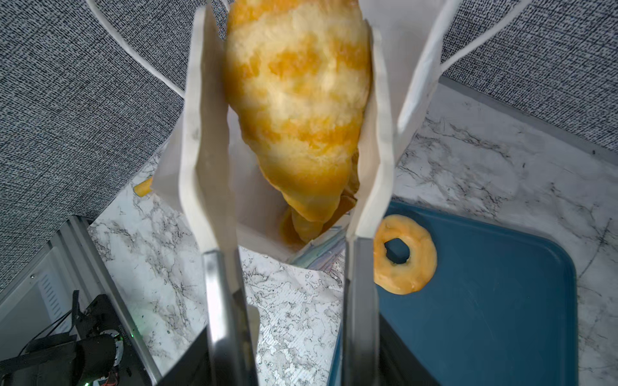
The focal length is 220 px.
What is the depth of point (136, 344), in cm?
39.0
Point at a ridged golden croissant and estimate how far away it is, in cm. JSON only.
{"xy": [297, 68], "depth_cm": 7.8}
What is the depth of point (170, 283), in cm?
41.4
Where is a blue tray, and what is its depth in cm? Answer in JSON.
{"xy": [488, 325], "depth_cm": 28.6}
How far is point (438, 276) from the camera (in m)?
0.314
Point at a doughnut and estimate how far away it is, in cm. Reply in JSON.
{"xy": [402, 279], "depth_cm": 30.1}
